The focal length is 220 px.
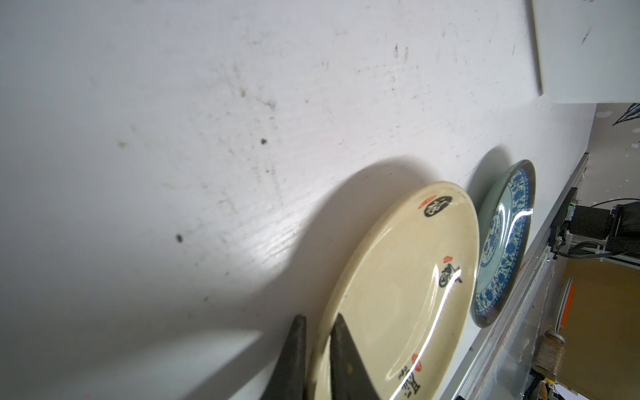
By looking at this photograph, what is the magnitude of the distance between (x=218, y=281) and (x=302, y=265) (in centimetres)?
3.2

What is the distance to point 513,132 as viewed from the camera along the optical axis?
0.717 ft

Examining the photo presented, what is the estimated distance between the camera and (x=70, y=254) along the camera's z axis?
1.95 inches

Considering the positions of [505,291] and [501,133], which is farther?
[505,291]

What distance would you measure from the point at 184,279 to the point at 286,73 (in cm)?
6.5

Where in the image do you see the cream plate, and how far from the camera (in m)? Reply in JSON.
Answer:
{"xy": [398, 277], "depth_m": 0.128}

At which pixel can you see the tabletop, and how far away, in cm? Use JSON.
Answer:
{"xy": [173, 138], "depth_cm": 5.7}

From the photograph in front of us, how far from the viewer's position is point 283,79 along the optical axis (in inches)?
2.78

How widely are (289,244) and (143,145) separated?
5.2cm

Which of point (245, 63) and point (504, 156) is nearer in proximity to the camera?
point (245, 63)

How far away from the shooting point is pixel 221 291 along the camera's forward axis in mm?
73

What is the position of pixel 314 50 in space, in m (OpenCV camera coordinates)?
(-0.001, -0.045, 0.075)

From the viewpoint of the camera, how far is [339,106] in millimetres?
85

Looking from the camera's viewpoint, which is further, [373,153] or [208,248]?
[373,153]

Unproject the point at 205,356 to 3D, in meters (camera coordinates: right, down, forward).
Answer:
(-0.037, 0.049, 0.074)

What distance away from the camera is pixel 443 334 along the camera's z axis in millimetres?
165

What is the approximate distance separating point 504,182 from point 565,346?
84.7 centimetres

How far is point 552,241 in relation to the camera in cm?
47.9

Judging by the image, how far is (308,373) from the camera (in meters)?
0.082
